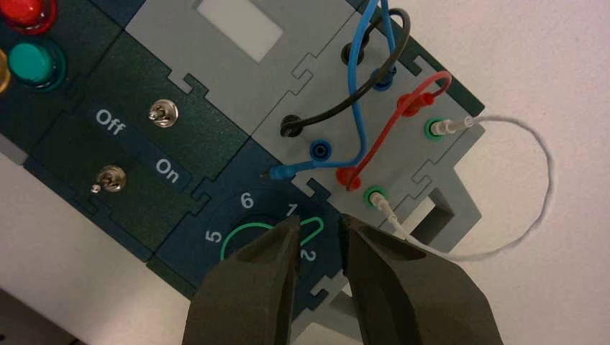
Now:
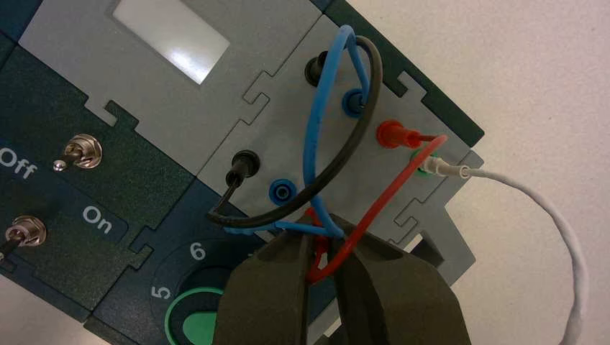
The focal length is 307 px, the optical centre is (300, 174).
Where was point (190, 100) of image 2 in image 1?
[250, 74]
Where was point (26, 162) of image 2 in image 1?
[117, 121]
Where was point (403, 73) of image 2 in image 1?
[418, 57]
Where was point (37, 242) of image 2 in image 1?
[118, 188]
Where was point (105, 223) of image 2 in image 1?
[173, 173]
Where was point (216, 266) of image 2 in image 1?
[261, 214]
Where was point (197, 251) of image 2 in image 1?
[246, 201]
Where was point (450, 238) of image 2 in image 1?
[459, 196]
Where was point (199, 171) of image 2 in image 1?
[253, 132]
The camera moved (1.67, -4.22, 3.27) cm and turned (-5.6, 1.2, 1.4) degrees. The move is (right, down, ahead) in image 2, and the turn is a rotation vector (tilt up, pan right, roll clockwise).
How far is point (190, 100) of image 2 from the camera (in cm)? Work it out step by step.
Match in image 1: (250, 74)
Lens distortion: small
Without the rotation = (250, 74) rotated by (5.6, -1.2, -1.4) degrees = (238, 41)
Parallax in y = 41 - 100 = -59 px
Pixels from centre = 41 - 174 = -133 px
Depth = (focal length * move down - pixels from centre * move ahead) / parallax = (307 * (-4.22) - (-133) * 3.27) / (-59) = (-1295.54 - (-434.91)) / (-59) = -860.63 / (-59) = 14.6 cm
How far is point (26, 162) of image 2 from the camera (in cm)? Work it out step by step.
Match in image 1: (117, 121)
Lens distortion: small
Without the rotation = (117, 121) rotated by (5.6, -1.2, -1.4) degrees = (102, 93)
Parallax in x = 102 - 26 = 76 px
Pixels from centre = 102 - 300 = -198 px
Depth = (focal length * move right - pixels from centre * move ahead) / parallax = (307 * 1.67 - (-198) * 3.27) / 76 = (512.69 - (-647.46)) / 76 = 1160.15 / 76 = 15.3 cm
